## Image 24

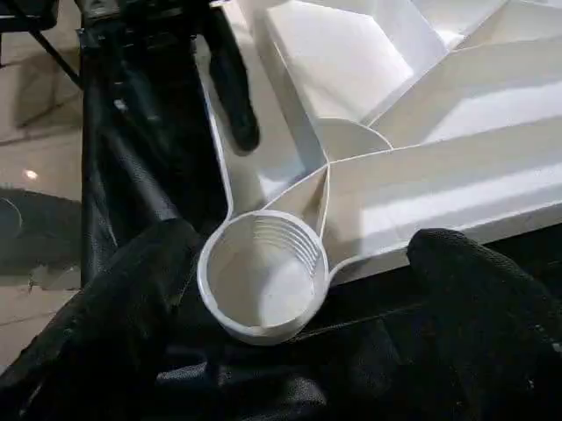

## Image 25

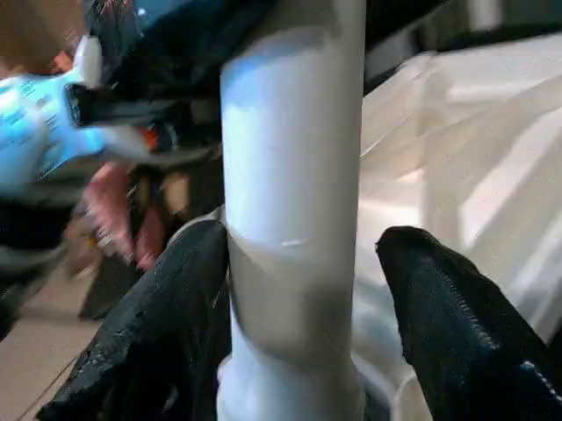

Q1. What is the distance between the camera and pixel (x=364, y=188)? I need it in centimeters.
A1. 40.0 cm.

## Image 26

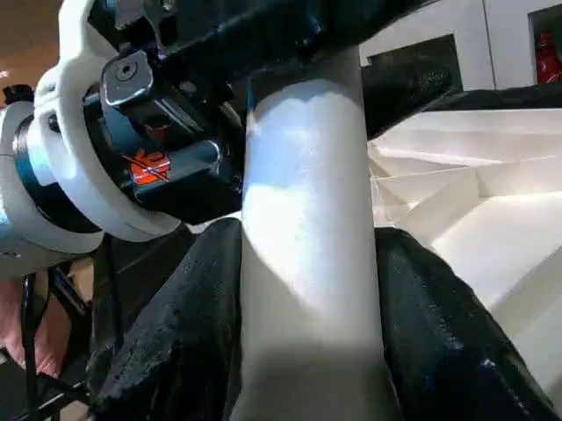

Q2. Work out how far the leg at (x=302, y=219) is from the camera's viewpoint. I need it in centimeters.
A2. 8.9 cm.

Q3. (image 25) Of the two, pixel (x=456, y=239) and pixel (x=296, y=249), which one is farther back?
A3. Pixel (x=456, y=239).

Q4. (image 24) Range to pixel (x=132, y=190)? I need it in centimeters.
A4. 19.3 cm.

